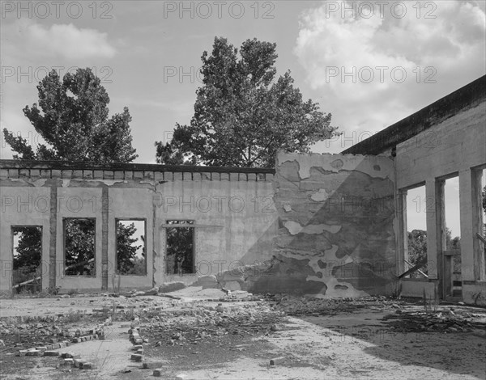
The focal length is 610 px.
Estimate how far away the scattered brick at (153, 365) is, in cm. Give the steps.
Edge pixels: (142, 365), (162, 365)
Actual size ≈ 22.2 cm
Apparent size = 162 - 142 = 20 px
Distance = focal length × actual size / apparent size = 610 × 22.2 / 20 = 677.1 cm
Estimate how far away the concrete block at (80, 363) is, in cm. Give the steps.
Edge pixels: (71, 361), (90, 366)
Actual size ≈ 21.4 cm
Apparent size = √((90 - 71)² + (366 - 361)²) = 20 px
Distance = focal length × actual size / apparent size = 610 × 21.4 / 20 = 652.7 cm
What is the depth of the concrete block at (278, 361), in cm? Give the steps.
Edge pixels: (269, 362), (285, 358)
Actual size ≈ 19.8 cm
Apparent size = √((285 - 269)² + (362 - 358)²) = 16 px
Distance = focal length × actual size / apparent size = 610 × 19.8 / 16 = 754.9 cm
